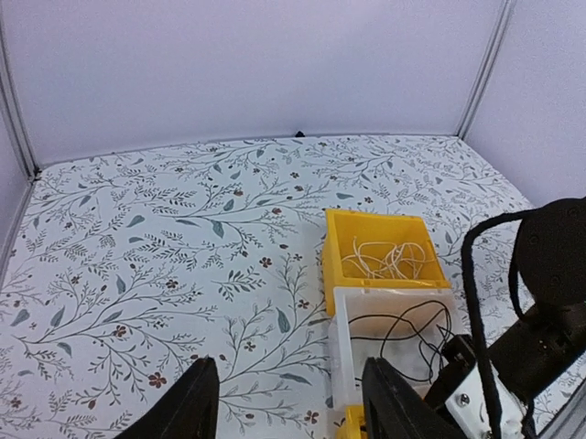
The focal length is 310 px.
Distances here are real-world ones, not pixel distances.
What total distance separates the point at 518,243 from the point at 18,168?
2.521 ft

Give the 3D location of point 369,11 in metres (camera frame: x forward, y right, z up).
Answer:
(0.555, 0.170, 0.437)

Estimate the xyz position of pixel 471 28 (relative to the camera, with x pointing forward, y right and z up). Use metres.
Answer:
(0.645, 0.492, 0.508)

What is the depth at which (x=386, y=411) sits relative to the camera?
0.07 metres

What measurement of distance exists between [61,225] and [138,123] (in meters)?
0.27

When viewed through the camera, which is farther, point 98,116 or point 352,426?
point 98,116

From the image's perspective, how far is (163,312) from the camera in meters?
0.34

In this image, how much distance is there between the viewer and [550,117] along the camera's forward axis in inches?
23.35

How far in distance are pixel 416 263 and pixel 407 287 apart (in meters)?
0.12

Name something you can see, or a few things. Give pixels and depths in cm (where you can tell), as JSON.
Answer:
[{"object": "clear bin", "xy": [341, 339]}, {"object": "flowered table", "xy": [165, 238], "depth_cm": 42.1}]

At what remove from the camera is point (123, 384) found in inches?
10.37

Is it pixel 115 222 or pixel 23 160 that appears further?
pixel 23 160

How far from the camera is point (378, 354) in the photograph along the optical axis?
330mm

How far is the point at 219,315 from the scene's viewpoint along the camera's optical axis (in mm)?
348

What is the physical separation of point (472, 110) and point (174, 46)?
856mm

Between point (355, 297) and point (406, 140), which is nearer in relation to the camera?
point (355, 297)

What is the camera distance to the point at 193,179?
525 millimetres

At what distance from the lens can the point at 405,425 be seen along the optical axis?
6.0 centimetres
